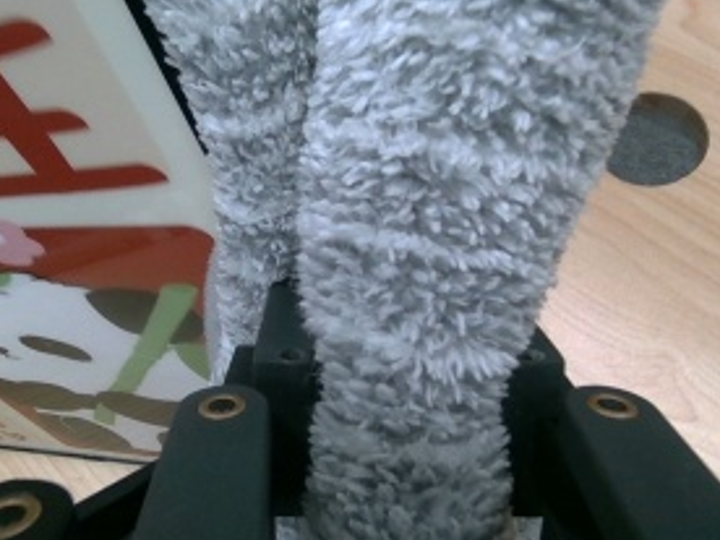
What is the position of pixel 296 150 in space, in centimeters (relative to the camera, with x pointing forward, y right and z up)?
(8.2, -0.9, 1.7)

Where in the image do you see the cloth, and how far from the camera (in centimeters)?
[439, 170], 6.9 centimeters

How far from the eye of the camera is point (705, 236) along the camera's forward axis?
0.256 m

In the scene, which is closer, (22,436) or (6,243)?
(6,243)

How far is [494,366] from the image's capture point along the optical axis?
0.246ft

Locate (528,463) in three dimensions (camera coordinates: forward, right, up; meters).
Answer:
(0.079, 0.023, -0.027)

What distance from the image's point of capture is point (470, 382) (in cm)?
7.4

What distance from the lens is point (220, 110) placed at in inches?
3.04

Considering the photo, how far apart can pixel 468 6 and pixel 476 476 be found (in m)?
0.058

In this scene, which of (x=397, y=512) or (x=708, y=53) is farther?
(x=708, y=53)

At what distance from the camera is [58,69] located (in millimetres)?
89

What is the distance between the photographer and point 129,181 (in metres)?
0.109

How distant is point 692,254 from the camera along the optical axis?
254 millimetres

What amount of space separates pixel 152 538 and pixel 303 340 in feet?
0.115

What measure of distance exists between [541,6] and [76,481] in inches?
12.19

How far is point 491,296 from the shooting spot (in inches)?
2.88

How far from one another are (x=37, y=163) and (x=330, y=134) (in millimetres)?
68

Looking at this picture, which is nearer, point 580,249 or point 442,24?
point 442,24
